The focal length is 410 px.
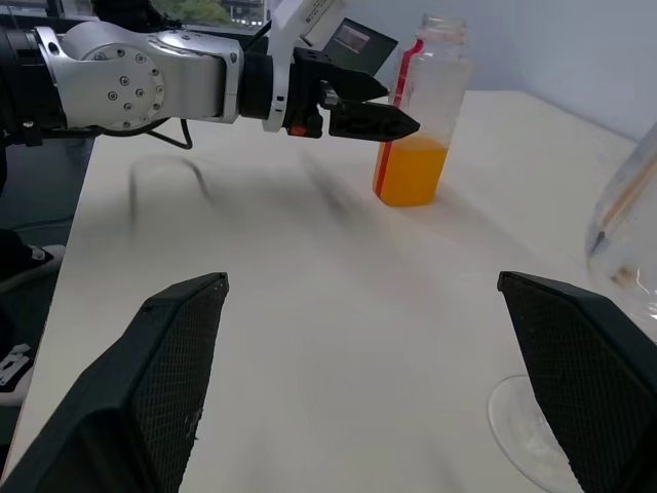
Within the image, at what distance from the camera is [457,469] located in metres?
0.201

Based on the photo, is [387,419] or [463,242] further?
[463,242]

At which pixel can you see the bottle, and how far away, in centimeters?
(421, 113), 34.5 centimeters

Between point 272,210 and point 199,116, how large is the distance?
105mm

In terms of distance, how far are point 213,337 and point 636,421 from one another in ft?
0.262

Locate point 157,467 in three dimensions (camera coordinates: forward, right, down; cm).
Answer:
(6.3, -2.6, 3.5)

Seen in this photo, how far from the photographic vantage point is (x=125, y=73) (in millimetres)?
267

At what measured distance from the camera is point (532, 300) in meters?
0.089

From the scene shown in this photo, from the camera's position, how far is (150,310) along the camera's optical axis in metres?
0.076

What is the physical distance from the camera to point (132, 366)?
2.42 inches

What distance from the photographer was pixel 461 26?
31.4cm

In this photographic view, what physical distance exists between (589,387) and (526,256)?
1.065 feet

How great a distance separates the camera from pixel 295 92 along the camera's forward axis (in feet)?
1.013

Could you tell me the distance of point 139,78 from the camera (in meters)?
0.271

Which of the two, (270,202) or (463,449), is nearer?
(463,449)

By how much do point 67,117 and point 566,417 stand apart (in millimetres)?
313

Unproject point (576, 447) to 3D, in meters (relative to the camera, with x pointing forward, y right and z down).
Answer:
(0.073, 0.046, 0.036)

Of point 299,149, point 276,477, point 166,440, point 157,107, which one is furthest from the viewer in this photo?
point 299,149
